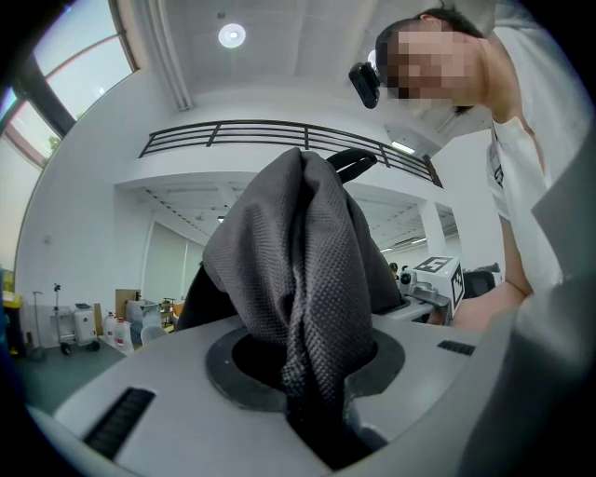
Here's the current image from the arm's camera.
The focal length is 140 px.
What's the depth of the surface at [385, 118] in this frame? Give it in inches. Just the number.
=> 121.5
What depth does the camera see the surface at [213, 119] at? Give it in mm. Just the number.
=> 1989
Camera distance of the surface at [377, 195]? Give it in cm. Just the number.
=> 194.4
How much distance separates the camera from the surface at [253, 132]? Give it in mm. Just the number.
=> 1912
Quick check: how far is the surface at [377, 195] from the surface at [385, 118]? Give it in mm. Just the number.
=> 3449
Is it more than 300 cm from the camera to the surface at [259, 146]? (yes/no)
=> no
